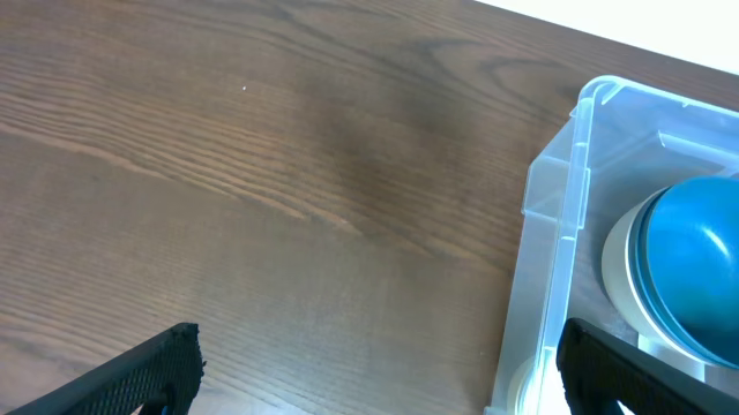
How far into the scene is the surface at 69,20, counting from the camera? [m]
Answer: 0.441 m
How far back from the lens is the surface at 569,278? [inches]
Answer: 10.4 in
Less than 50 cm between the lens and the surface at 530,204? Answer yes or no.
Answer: yes
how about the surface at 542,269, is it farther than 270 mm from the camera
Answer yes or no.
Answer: yes
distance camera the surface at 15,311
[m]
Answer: 0.350 m
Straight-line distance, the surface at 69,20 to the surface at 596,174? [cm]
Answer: 64.5 cm
